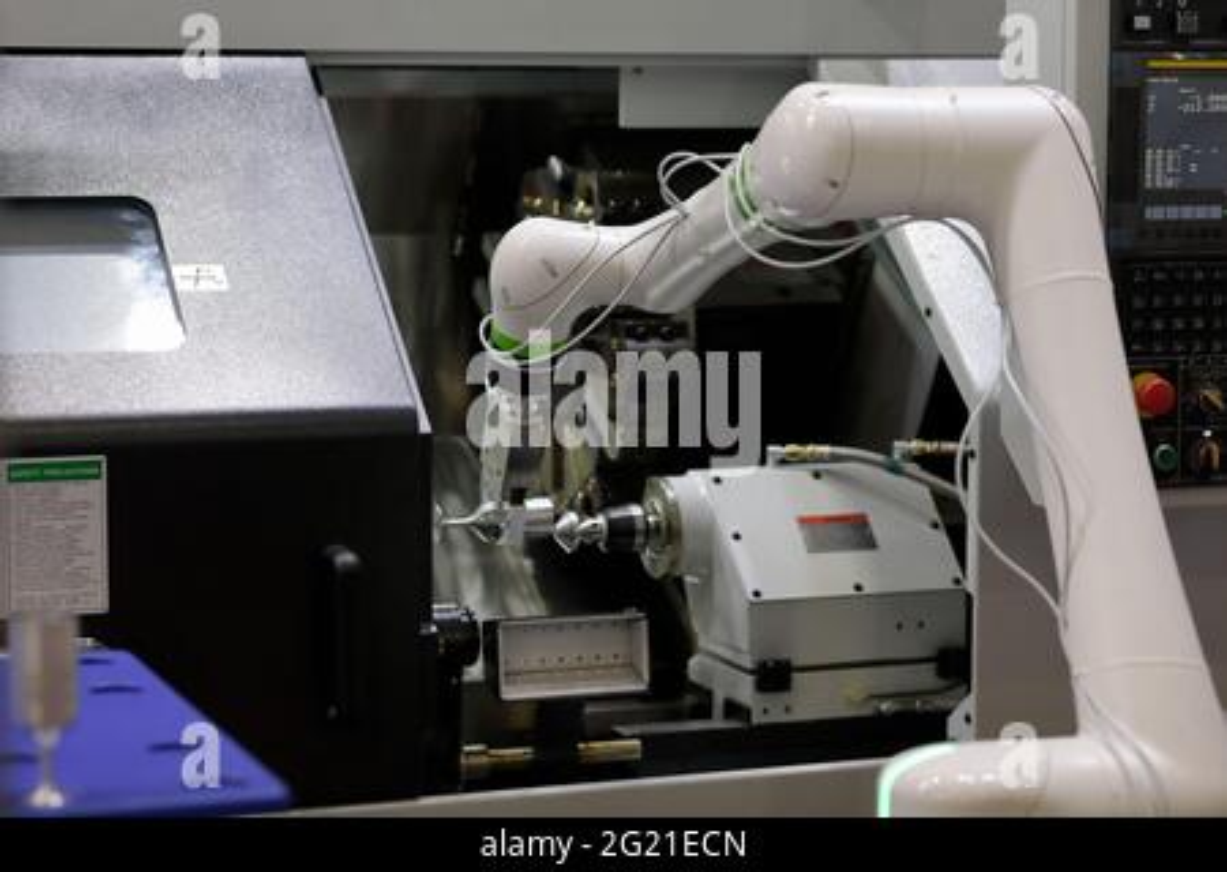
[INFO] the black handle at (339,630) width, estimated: 0.03 meters.
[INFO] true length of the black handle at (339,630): 0.22 meters.
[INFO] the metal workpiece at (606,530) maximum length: 0.15 meters.
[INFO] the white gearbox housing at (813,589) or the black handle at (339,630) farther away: The white gearbox housing.
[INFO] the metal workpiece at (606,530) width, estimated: 0.06 meters.
